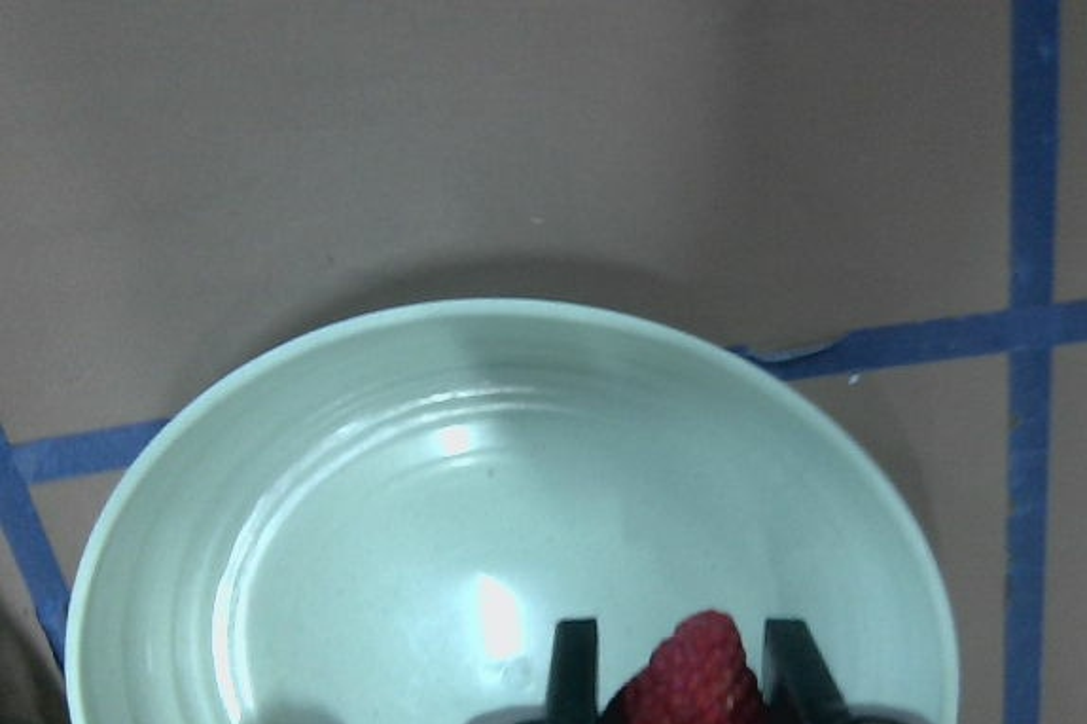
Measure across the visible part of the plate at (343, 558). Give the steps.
Real size ~ 17.4 cm
Edges: (69, 626), (891, 487)
Apparent size = sqrt((891 - 69)**2 + (626 - 487)**2) = 834 px
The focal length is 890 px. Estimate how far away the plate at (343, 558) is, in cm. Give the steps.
Depth = focal length * real size / apparent size = 890 * 17.4 / 834 = 18.6 cm
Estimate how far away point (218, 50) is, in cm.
17.2
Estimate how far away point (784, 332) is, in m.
0.194
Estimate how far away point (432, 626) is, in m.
0.212
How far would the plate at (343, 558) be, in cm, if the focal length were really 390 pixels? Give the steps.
Depth = focal length * real size / apparent size = 390 * 17.4 / 834 = 8.1 cm
